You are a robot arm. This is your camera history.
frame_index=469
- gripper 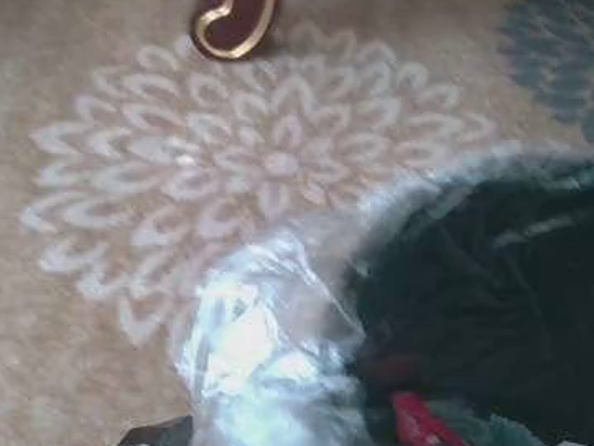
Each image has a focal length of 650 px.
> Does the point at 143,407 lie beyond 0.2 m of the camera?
Yes.
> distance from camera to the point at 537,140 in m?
0.657 m.
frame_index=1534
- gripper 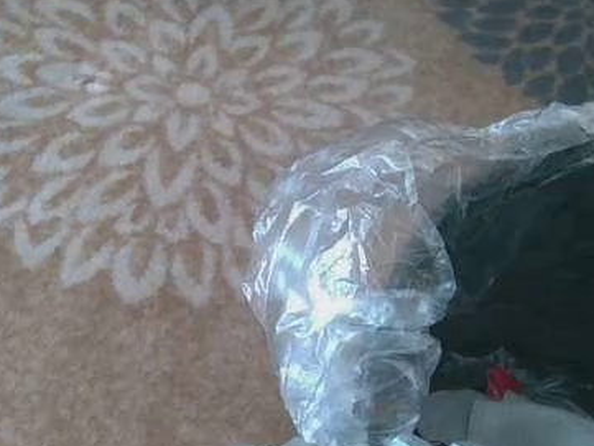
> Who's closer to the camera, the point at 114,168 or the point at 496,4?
The point at 114,168.
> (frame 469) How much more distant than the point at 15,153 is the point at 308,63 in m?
0.114 m.
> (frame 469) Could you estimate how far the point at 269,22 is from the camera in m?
0.662 m.
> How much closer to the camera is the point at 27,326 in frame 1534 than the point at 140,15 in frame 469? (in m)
0.272 m.
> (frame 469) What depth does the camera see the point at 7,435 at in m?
0.430 m.
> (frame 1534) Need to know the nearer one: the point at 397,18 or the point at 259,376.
The point at 259,376.
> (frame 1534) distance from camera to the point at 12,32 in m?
0.631 m.
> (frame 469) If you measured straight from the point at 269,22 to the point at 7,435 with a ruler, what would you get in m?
0.446 m.
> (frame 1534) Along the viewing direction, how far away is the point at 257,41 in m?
0.662 m.
